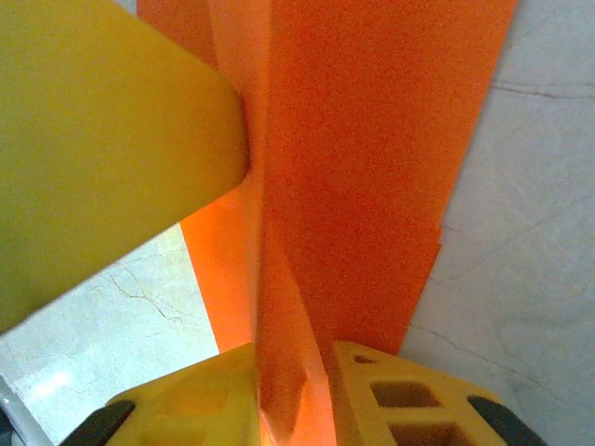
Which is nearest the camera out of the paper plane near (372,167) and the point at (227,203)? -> The paper plane near (372,167).
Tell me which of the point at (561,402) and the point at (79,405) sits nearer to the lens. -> The point at (561,402).
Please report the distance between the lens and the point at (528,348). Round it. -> 7 centimetres.
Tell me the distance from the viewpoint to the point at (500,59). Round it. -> 6 centimetres.
